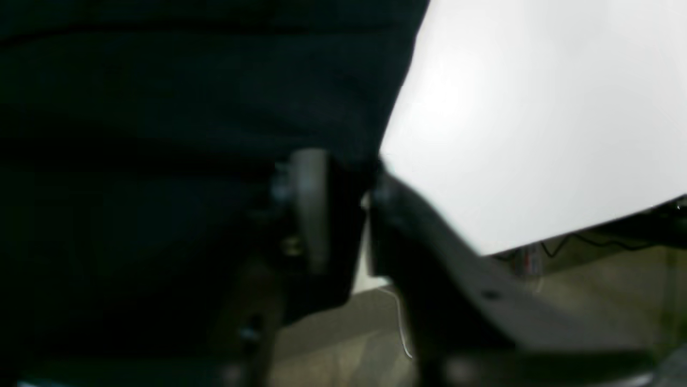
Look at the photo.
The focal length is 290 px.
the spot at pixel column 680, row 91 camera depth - 5.8in
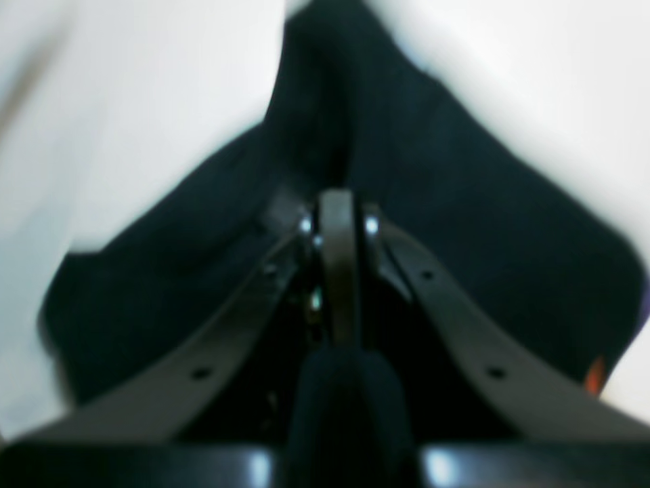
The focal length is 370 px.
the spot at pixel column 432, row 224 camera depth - 7.6in
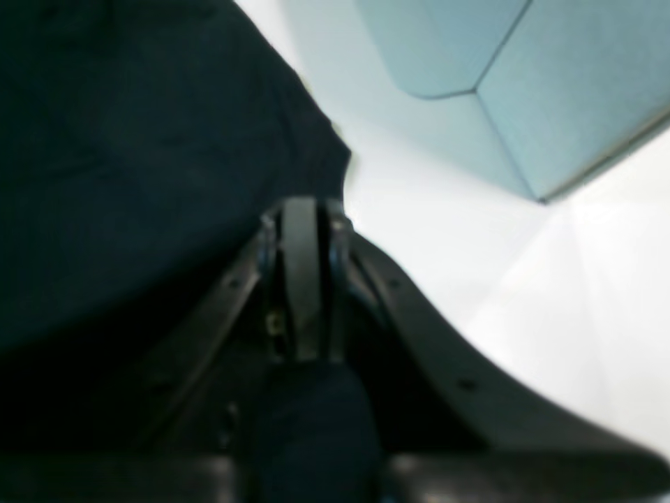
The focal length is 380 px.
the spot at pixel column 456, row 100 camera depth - 11.4in
